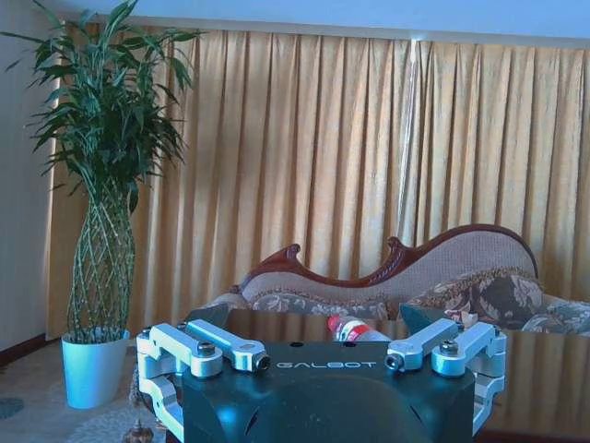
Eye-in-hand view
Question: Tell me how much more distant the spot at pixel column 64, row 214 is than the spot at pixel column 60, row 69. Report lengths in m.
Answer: 0.81

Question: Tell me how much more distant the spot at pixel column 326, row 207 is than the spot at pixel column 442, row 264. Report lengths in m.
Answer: 0.59

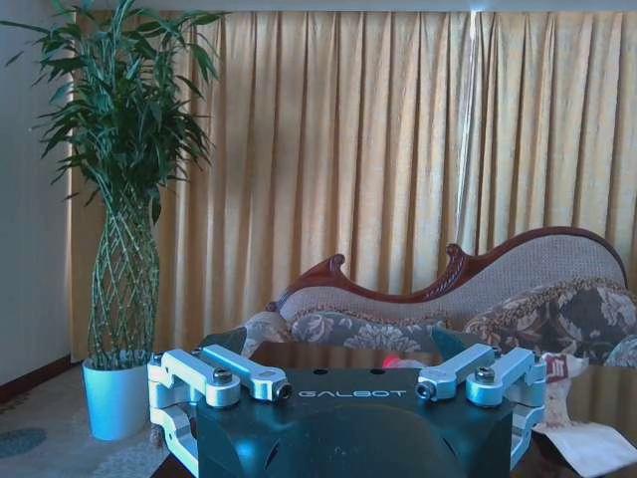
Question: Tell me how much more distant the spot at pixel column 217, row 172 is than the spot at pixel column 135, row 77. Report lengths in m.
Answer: 0.81

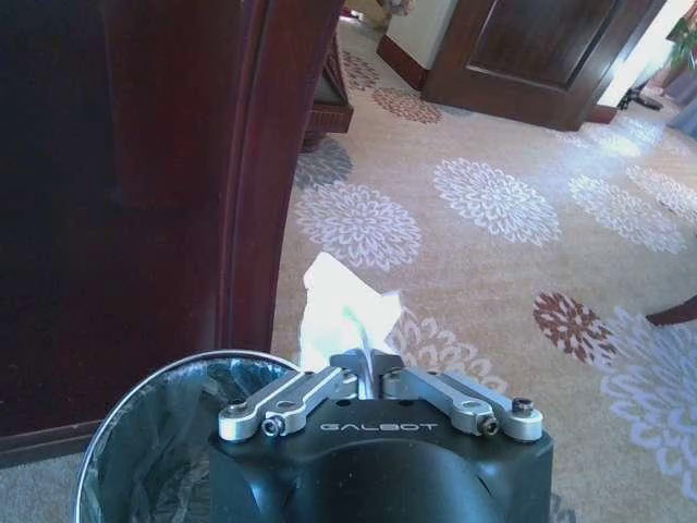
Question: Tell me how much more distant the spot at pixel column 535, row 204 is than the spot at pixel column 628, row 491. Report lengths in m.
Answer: 0.69

